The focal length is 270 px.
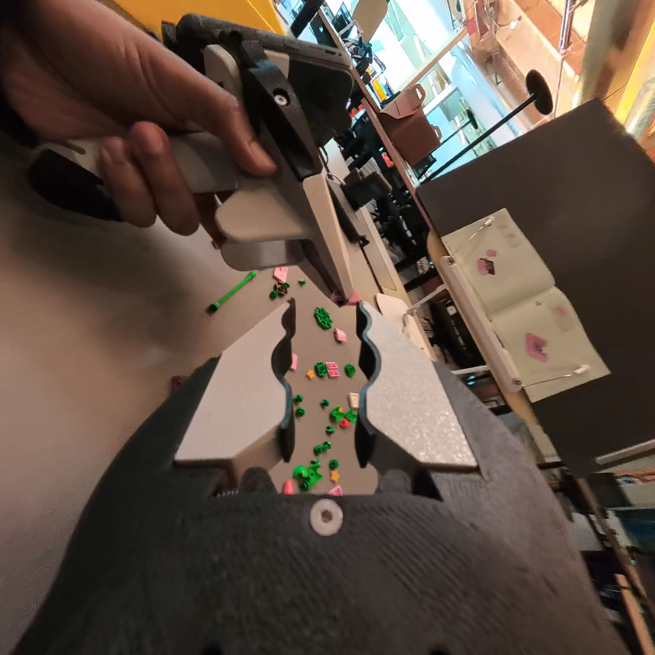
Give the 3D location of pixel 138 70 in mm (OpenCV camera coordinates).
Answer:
(-87, -118, 126)

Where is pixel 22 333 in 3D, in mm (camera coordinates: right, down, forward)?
(-143, 3, 129)

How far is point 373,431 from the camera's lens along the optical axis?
0.231 feet

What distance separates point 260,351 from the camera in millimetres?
96

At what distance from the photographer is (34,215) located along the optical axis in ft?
0.503

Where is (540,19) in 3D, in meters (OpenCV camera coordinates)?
(3.190, -4.618, 4.122)

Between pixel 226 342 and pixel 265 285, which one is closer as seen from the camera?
pixel 226 342

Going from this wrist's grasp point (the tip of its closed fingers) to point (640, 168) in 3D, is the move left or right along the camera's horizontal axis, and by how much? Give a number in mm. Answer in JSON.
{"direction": "right", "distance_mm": 435}

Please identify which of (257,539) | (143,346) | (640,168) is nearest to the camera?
(257,539)

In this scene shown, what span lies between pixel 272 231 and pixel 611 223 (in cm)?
49.3

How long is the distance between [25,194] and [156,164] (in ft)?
0.301

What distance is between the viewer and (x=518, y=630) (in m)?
0.038

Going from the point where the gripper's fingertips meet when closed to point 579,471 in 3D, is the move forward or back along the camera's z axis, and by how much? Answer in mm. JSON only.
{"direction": "forward", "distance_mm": 203}

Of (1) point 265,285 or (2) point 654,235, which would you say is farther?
(2) point 654,235

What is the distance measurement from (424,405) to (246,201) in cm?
12.6

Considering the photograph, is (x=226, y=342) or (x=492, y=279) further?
(x=492, y=279)

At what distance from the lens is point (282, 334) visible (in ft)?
0.344

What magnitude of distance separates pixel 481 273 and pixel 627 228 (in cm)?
19.5

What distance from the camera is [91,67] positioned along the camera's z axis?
0.123 m

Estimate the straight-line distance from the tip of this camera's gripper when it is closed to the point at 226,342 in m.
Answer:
0.104

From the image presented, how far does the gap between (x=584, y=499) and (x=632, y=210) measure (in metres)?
4.733

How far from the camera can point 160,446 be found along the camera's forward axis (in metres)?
0.066

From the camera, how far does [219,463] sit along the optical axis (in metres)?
0.063

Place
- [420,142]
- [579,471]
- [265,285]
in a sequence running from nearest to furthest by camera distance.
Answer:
1. [265,285]
2. [579,471]
3. [420,142]

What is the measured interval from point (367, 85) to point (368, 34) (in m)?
0.459

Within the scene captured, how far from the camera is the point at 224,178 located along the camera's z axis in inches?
6.07

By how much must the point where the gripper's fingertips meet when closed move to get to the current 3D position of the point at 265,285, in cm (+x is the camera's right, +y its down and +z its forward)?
(-6.3, -2.8, 12.7)
